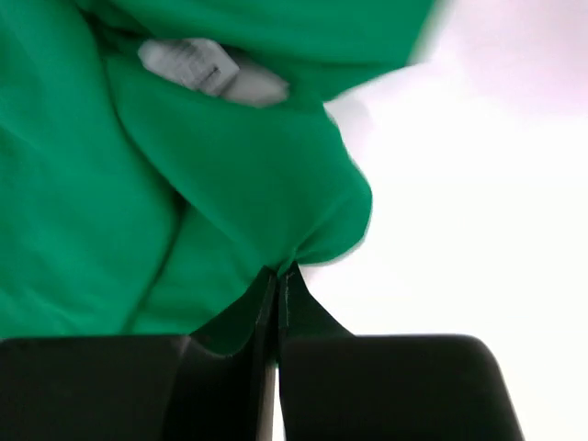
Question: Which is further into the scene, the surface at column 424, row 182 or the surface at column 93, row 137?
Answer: the surface at column 424, row 182

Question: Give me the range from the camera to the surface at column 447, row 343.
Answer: 0.033 meters

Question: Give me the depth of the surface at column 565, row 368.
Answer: 0.204 meters

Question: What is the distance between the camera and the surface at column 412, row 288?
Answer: 0.209 meters

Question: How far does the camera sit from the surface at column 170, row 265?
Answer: 0.192 meters

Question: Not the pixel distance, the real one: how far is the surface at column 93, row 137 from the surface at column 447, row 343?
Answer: 0.179 meters

